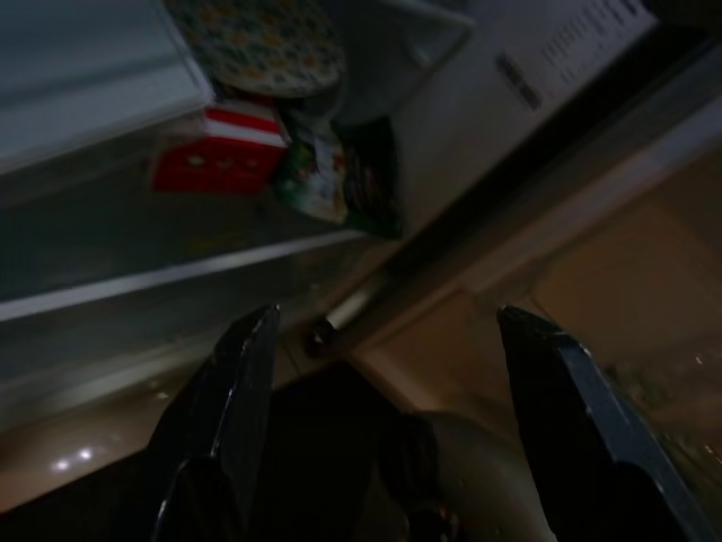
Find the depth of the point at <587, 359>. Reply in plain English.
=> Roughly 80 millimetres.
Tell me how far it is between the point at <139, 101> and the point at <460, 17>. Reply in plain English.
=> roughly 349 millimetres
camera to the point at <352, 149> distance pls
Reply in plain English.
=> Its depth is about 644 millimetres.
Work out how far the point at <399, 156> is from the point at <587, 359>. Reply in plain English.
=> Roughly 604 millimetres in a straight line.
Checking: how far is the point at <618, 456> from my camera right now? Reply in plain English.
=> The camera is 65 millimetres from the point at <618, 456>.
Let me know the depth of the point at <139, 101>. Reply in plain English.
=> It's about 352 millimetres away.
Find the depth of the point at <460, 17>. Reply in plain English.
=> I'd say 504 millimetres.
